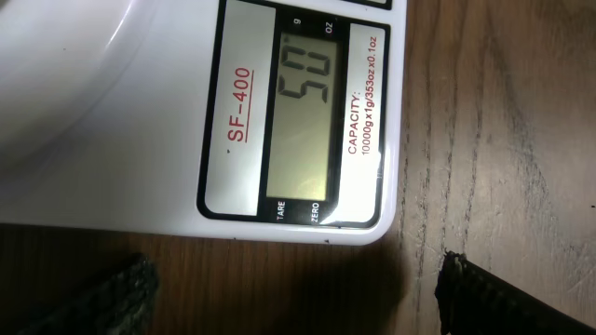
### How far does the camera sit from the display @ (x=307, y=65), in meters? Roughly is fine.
About 0.10 m

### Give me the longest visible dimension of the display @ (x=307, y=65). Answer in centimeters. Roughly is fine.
About 5 cm

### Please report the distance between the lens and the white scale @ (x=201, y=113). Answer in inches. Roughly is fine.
About 4 in

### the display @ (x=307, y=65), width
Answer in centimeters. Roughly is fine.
About 2 cm

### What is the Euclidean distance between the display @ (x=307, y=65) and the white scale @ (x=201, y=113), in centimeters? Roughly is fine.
About 4 cm

